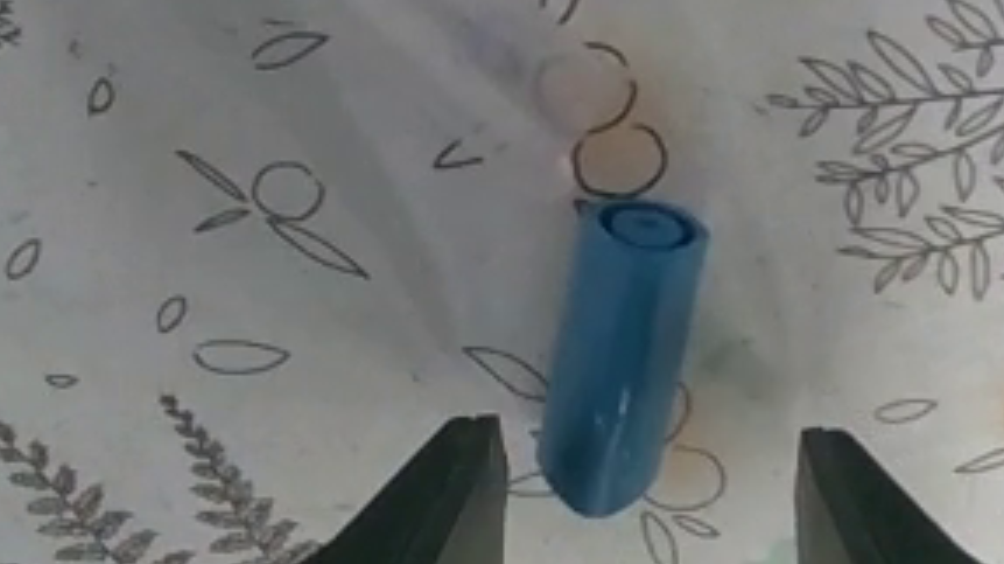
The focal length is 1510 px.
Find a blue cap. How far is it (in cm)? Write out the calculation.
Pixel: (634, 267)
Edge pixels: (558, 345), (682, 370)
Span in the image = sqrt((682 - 558)^2 + (370 - 345)^2) = 126 px
True span ≈ 1.2 cm
Distance from the camera = focal length * true span / span in the image = 1510 * 1.2 / 126 = 14.4 cm
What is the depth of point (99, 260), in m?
0.152
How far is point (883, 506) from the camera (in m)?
0.115
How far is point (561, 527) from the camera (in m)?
0.166
